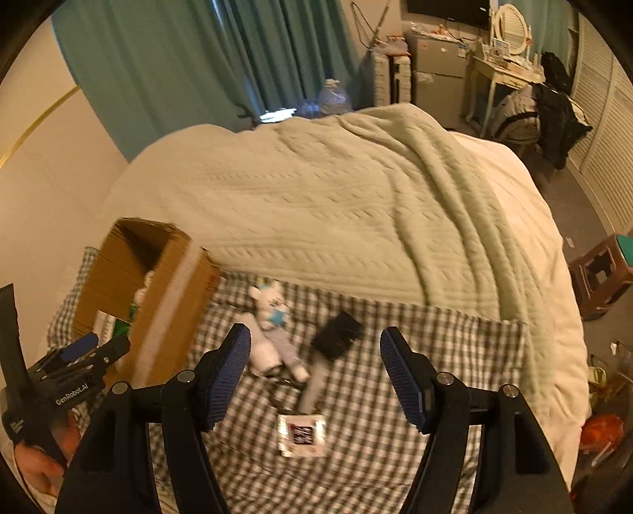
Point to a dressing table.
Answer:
(503, 63)

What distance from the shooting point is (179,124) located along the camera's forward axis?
1072mm

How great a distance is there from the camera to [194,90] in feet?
3.60

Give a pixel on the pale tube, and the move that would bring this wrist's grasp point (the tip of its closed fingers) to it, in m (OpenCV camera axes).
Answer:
(316, 383), offset (0.000, 0.138, 0.202)

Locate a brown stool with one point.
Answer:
(601, 272)

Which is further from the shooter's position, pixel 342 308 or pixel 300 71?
pixel 300 71

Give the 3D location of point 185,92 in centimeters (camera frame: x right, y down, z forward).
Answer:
(-77.5, -103.0, 103.4)

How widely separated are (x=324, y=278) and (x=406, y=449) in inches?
11.36

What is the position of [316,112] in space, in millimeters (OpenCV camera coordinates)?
(8, -1203, 1654)

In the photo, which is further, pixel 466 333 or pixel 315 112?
pixel 315 112

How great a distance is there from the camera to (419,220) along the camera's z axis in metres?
0.41

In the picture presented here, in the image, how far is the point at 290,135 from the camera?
2.007ft

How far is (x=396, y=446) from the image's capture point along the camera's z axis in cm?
25.0

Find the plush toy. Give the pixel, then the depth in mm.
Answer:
(269, 328), 365 mm

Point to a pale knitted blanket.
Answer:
(356,197)

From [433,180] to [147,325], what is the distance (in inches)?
22.03

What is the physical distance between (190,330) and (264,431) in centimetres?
20.3

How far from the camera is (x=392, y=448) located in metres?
0.25

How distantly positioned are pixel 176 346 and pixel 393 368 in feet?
1.16

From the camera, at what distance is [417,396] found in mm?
72

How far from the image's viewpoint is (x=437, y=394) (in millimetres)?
71

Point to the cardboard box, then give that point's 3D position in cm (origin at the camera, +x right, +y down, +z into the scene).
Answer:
(150, 297), at (-22.4, 4.4, 27.6)
